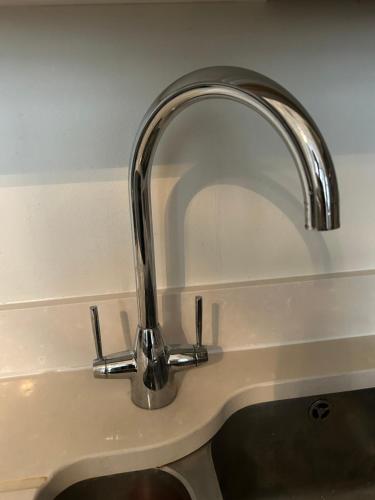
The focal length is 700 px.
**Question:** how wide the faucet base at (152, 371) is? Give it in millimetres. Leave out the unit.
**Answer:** 46

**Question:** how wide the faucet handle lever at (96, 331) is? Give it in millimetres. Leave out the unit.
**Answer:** 8

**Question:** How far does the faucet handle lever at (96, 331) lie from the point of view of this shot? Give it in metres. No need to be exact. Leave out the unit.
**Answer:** 0.80

